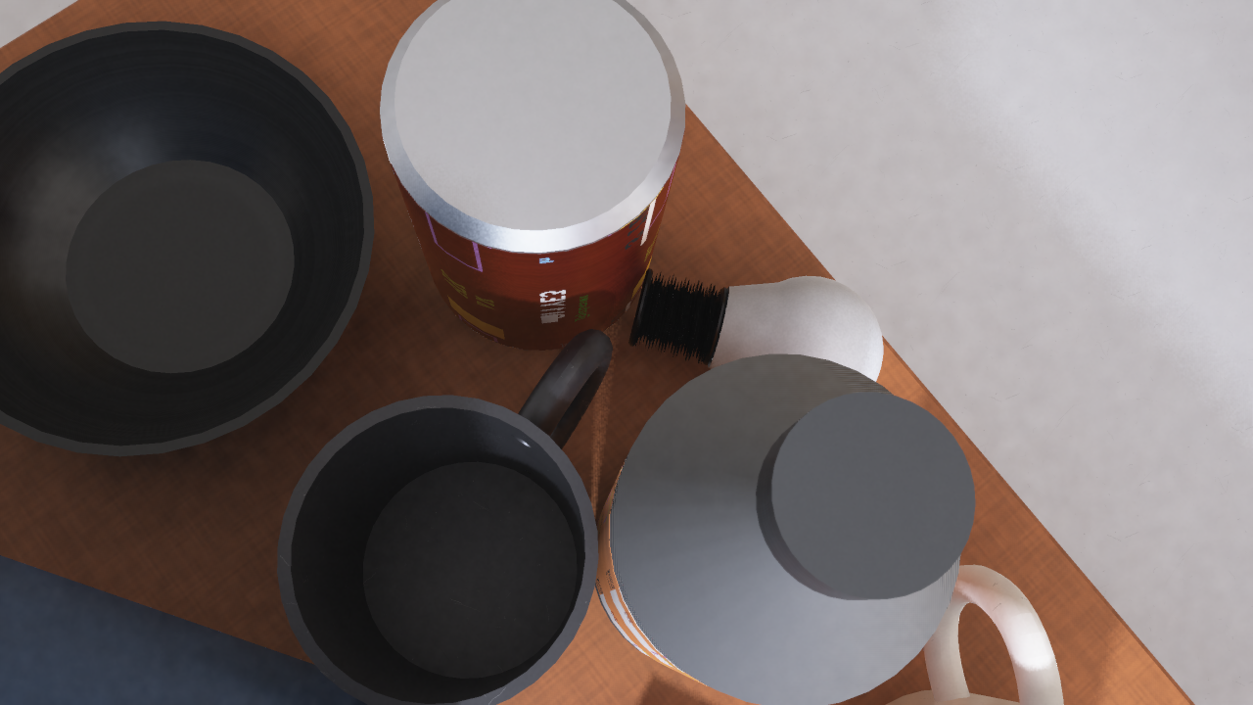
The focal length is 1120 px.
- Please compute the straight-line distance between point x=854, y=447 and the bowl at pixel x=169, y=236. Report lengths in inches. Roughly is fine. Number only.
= 11
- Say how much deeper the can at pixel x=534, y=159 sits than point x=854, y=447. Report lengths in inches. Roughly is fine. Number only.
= 4
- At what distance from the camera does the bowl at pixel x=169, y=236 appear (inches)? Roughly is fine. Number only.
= 14
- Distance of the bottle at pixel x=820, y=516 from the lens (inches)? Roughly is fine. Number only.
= 6
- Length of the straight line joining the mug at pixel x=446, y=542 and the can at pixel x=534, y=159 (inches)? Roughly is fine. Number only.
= 5
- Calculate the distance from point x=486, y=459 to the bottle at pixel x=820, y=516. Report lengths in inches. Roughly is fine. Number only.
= 8
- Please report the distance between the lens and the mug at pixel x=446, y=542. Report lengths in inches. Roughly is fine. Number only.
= 14
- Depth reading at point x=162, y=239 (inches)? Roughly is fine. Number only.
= 14
